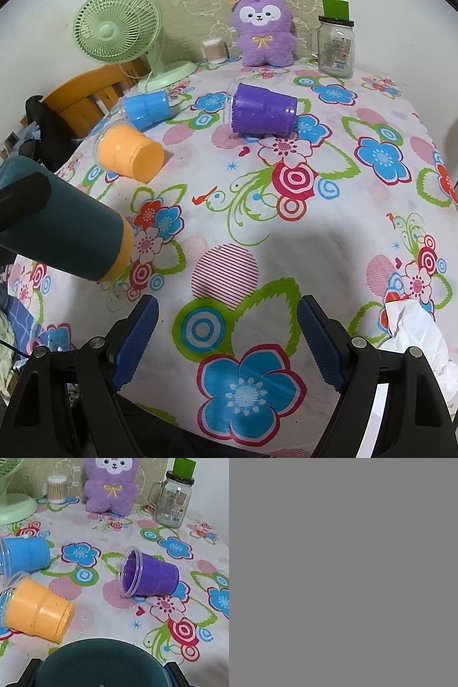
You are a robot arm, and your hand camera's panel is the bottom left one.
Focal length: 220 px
* **estimated depth of the green lid at (184, 467):** 42.4 centimetres.
* **the orange cup at (38, 611) camera range:** 24.5 centimetres.
* **the purple cup at (149, 575) longest dimension:** 9.4 centimetres.
* **3D dist the flowered tablecloth at (100, 613) to the green lid at (184, 467):** 39.8 centimetres.
* **estimated depth of the flowered tablecloth at (100, 613):** 32.4 centimetres.
* **3D distance between the blue cup at (25, 557) and the purple plush toy at (111, 475):** 31.8 centimetres.
* **direct distance the orange cup at (38, 611)–the cotton-swab jar at (57, 489):** 43.1 centimetres.
